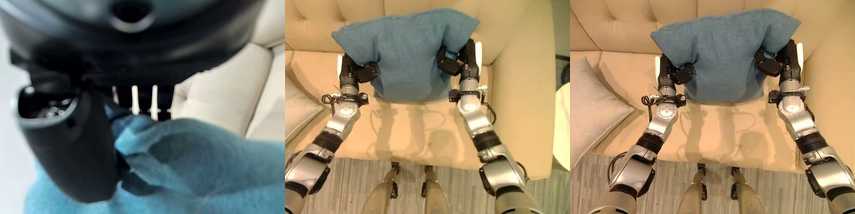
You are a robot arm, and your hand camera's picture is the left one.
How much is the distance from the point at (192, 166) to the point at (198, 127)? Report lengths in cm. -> I get 2.8 centimeters.
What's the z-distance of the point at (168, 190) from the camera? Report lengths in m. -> Depth: 0.088 meters.
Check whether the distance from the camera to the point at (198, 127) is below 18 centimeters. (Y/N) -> Y
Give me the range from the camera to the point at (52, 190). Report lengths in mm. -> The depth is 86 millimeters.
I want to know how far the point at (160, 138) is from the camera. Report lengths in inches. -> The depth is 3.6 inches.
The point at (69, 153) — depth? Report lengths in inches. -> 2.4 inches, roughly.
